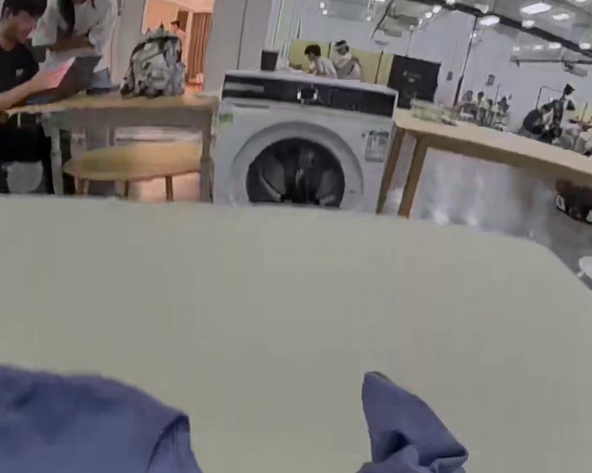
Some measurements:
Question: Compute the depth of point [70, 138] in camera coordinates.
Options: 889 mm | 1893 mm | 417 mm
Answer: 1893 mm

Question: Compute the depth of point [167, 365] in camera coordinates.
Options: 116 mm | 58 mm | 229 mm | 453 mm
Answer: 453 mm

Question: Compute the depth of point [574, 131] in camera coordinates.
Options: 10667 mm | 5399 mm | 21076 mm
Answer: 5399 mm

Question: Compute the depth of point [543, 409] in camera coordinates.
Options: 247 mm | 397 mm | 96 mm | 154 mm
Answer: 397 mm

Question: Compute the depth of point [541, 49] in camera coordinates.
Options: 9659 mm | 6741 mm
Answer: 6741 mm

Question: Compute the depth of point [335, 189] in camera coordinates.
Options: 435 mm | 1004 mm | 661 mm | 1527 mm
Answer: 1527 mm

